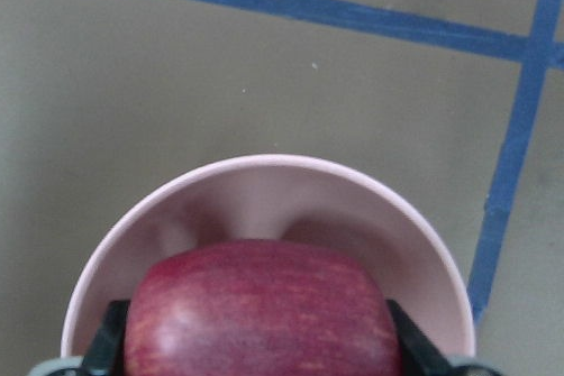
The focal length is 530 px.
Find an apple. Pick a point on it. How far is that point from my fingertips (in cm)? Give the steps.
Where the fingertips would meet: at (251, 328), depth ≈ 15.9 cm
Apple: at (263, 363), depth ≈ 12.0 cm
Forward = object depth - fingertip depth = 12.0 - 15.9 = -3.9 cm
Right of the fingertips ≈ 0.0 cm
Down from the fingertips ≈ -0.2 cm
Straight-line distance = √(forward² + right² + down²) = √((-3.9)² + 0.0² + (-0.2)²) = 3.9 cm
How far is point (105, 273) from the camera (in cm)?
14.9
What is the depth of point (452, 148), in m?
0.20
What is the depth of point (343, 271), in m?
0.14
